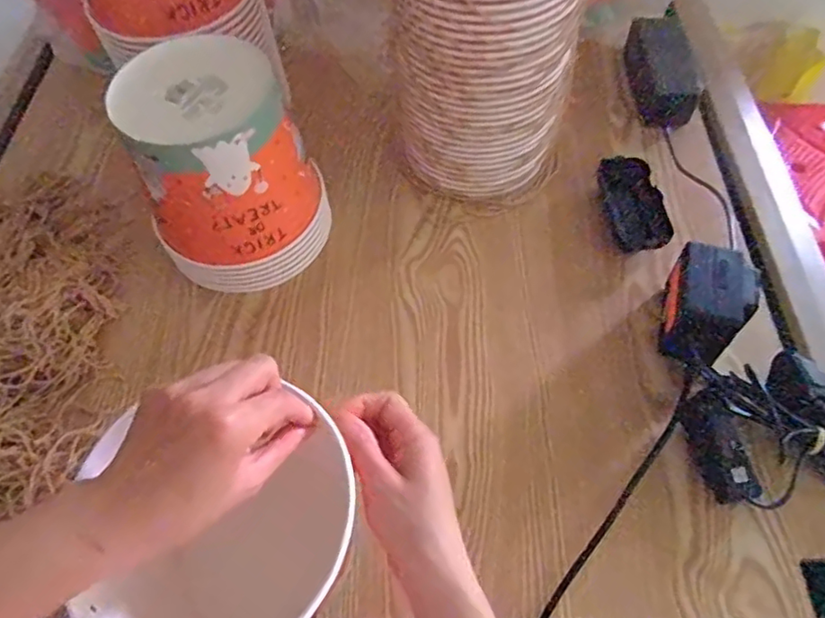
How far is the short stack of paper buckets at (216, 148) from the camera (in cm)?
51.7
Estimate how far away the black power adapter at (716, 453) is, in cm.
44.6
